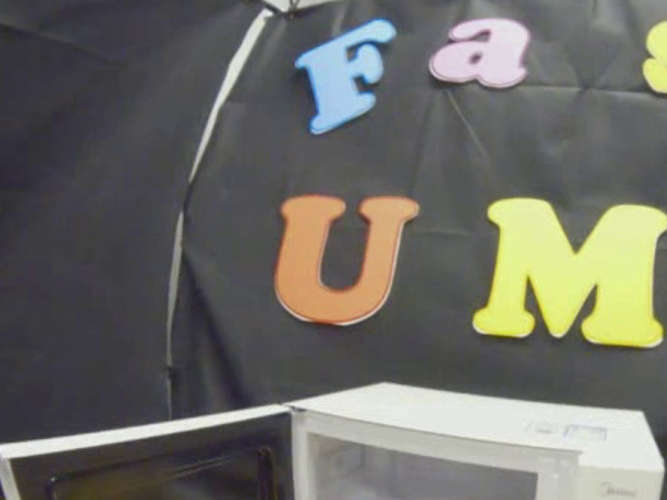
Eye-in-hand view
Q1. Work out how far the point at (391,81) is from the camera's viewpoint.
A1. About 108.2 centimetres

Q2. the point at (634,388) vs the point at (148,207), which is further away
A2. The point at (148,207)

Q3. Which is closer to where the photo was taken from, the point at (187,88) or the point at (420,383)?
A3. The point at (420,383)

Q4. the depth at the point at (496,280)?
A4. About 85.4 centimetres

